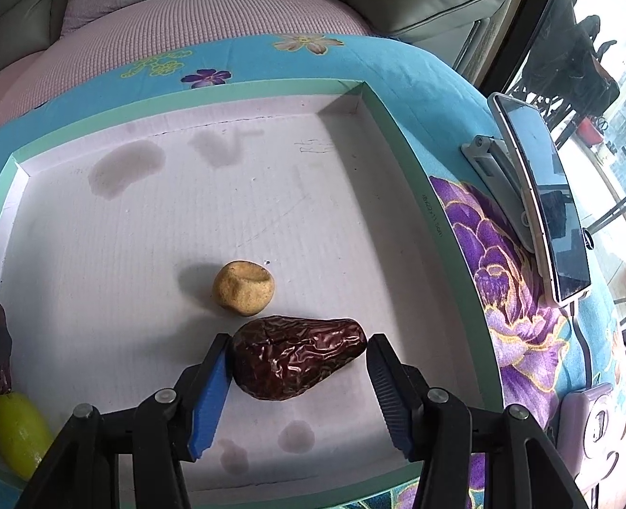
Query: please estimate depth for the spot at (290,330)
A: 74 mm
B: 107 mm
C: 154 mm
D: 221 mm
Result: B
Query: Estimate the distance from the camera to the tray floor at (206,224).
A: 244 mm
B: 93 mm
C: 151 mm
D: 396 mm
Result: C
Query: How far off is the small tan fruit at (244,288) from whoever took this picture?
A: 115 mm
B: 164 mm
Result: A
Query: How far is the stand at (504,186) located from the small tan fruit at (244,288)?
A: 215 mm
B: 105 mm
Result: A
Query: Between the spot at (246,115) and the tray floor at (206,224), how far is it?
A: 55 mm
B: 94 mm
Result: B
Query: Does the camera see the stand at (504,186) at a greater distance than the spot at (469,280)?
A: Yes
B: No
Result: A
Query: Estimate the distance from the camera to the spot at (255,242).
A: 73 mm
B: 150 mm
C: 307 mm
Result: B
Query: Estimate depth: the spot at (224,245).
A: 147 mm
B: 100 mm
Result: A
